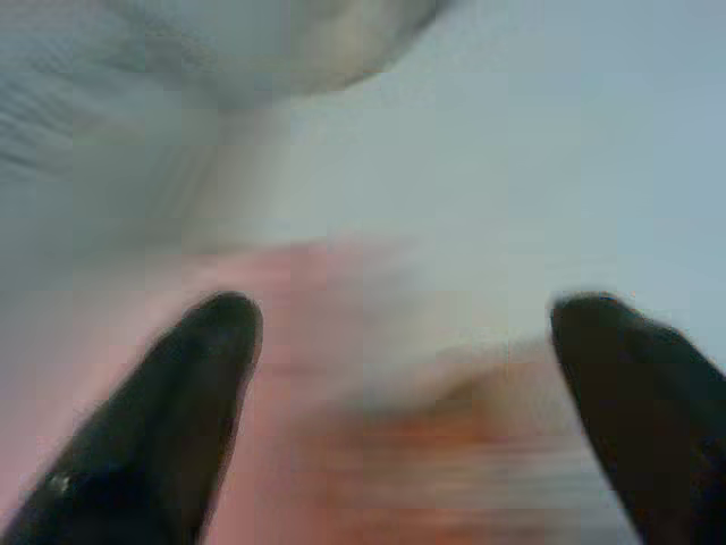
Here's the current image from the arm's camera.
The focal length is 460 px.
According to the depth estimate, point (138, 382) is 6.6 cm from the camera.
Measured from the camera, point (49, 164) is 50.0 cm away.
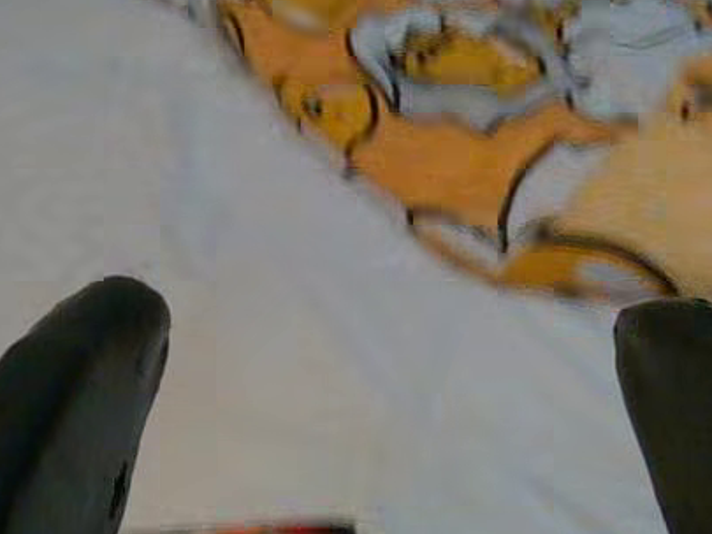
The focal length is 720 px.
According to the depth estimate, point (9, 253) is 38.3 cm from the camera.
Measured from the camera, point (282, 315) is 33.7 cm away.
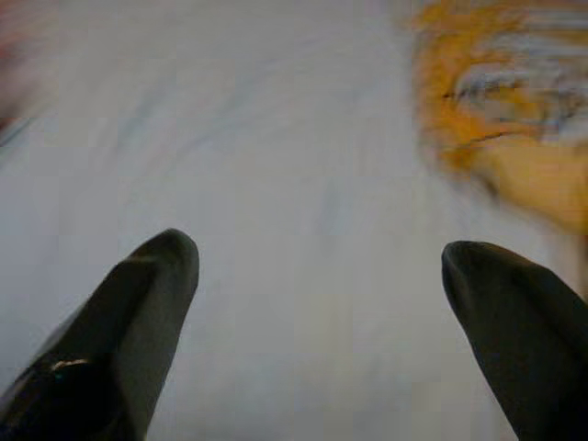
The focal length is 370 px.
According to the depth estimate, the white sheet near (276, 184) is 38.8 cm from the camera.
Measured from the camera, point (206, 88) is 53.8 cm away.
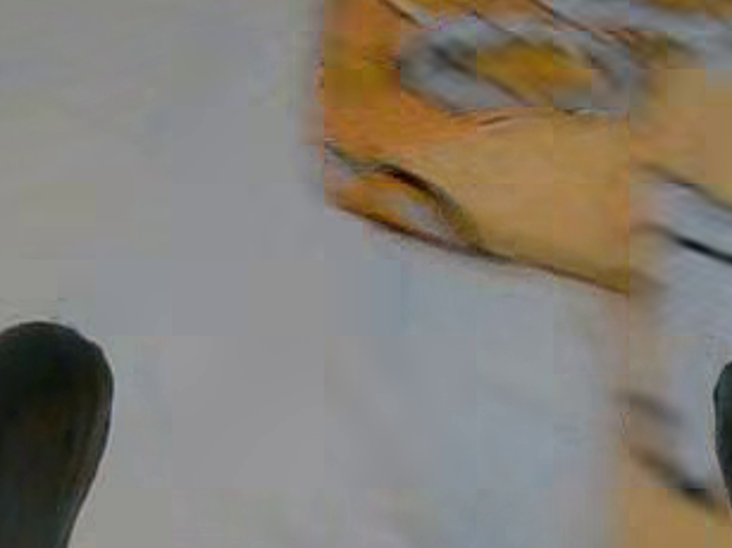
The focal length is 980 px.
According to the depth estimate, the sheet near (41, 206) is 48.5 cm from the camera.
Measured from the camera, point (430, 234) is 45.5 cm away.
